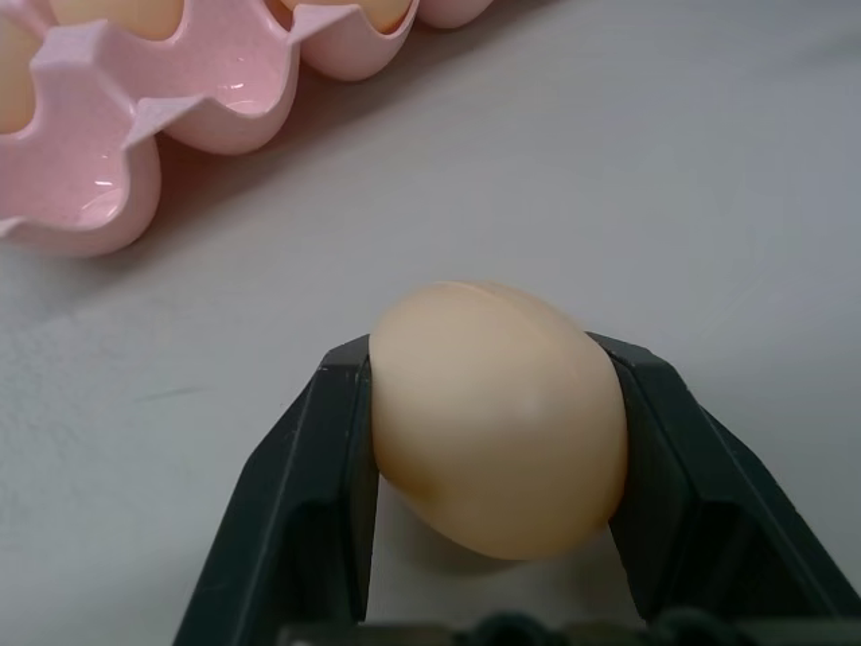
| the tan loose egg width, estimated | 3.6 cm |
